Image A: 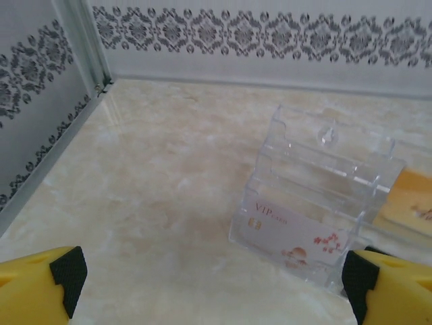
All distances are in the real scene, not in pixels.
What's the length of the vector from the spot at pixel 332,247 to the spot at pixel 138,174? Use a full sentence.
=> Measured in 3D, the distance from the spot at pixel 332,247 to the spot at pixel 138,174 is 227 mm.
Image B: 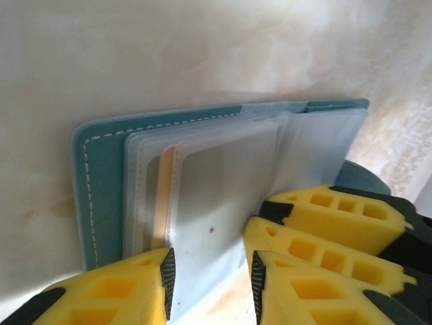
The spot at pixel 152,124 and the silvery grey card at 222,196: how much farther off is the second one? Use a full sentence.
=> Relative to the camera, the silvery grey card at 222,196 is deeper than the spot at pixel 152,124 by 28 mm.
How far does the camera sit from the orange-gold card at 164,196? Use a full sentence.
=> Relative to the camera, the orange-gold card at 164,196 sits at a depth of 83 mm.
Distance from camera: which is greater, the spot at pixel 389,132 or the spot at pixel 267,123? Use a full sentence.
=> Out of the spot at pixel 389,132 and the spot at pixel 267,123, the one further from the camera is the spot at pixel 389,132.
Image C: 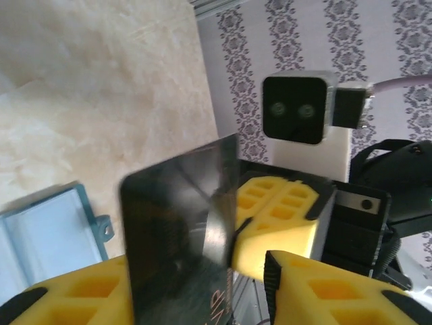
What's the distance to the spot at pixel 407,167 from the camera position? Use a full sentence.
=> From the viewpoint of this photo, the spot at pixel 407,167 is 201 mm away.
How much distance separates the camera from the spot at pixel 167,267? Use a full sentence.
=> From the viewpoint of this photo, the spot at pixel 167,267 is 67 mm away.
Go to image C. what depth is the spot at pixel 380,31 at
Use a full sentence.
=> Along the camera's viewing axis, the spot at pixel 380,31 is 595 mm out.
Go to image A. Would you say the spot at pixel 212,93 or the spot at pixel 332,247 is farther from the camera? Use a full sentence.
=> When the spot at pixel 212,93 and the spot at pixel 332,247 are compared by camera distance, the farther is the spot at pixel 212,93.
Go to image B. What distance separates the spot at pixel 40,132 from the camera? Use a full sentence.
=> The distance from the camera to the spot at pixel 40,132 comes out to 63 mm.
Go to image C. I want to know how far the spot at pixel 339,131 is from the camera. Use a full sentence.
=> The spot at pixel 339,131 is at a depth of 164 mm.
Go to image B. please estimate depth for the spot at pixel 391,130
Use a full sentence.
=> The scene depth at the spot at pixel 391,130 is 233 mm.
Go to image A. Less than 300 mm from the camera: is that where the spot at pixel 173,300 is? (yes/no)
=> Yes.
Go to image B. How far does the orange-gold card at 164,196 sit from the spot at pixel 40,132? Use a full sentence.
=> The spot at pixel 40,132 and the orange-gold card at 164,196 are 37 mm apart.
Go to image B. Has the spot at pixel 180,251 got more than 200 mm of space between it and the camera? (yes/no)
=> No.
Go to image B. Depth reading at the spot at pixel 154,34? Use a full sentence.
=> The estimated depth of the spot at pixel 154,34 from the camera is 69 mm.
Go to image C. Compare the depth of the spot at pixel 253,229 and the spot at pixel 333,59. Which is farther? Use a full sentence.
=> In terms of distance to the camera, between the spot at pixel 253,229 and the spot at pixel 333,59 the larger belongs to the spot at pixel 333,59.
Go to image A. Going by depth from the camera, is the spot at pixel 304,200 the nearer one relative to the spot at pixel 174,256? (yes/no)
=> No.
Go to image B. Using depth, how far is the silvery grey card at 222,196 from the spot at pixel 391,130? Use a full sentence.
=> Measured point to point, the silvery grey card at 222,196 and the spot at pixel 391,130 are 206 mm apart.
